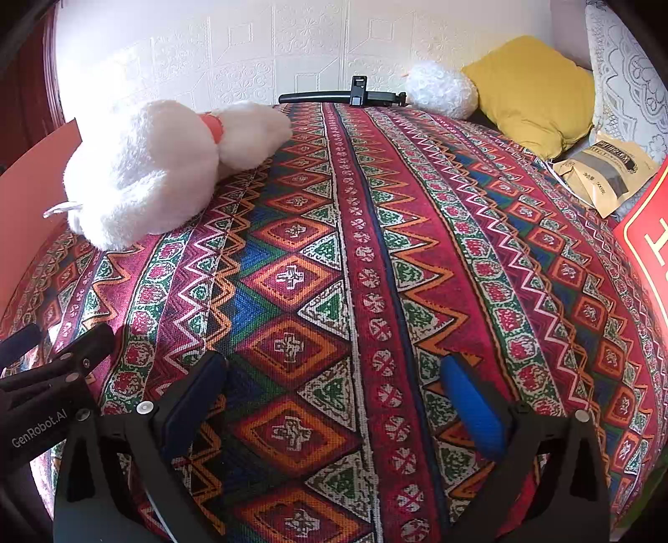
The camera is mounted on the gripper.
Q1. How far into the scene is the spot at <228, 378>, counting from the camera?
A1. 98mm from the camera.

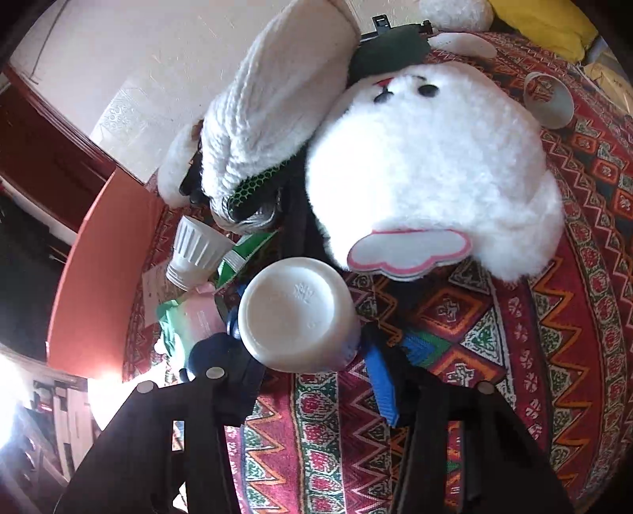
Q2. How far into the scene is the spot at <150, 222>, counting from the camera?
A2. 333mm from the camera.

